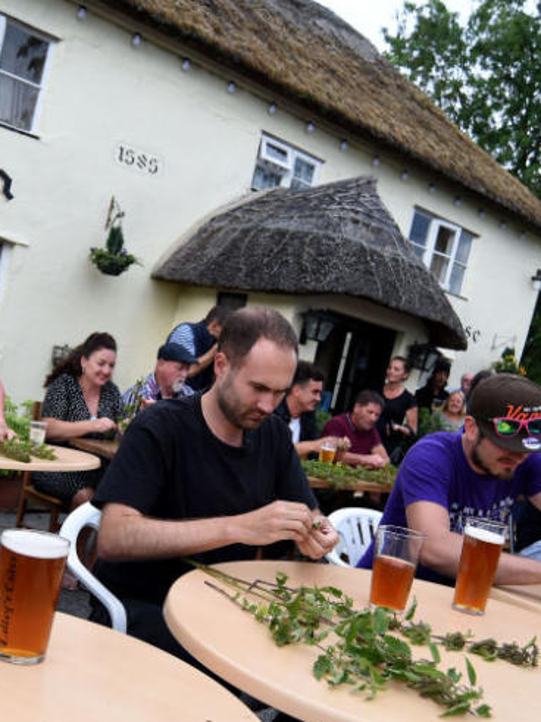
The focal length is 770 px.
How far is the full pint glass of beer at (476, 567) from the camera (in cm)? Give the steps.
Edge pixels: (487, 519), (471, 614)
Physical size ≈ 24.7 cm
Size in the image = √((487 − 471)² + (614 − 519)²) = 96 px
Distance from the camera = focal length × physical size ÷ size in the image = 770 × 24.7 ÷ 96 = 198.1 cm
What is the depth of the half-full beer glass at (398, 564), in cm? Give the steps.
Edge pixels: (401, 527), (385, 609)
Physical size ≈ 19.9 cm
Size in the image = √((401 − 385)² + (609 − 527)²) = 84 px
Distance from the camera = focal length × physical size ÷ size in the image = 770 × 19.9 ÷ 84 = 182.4 cm
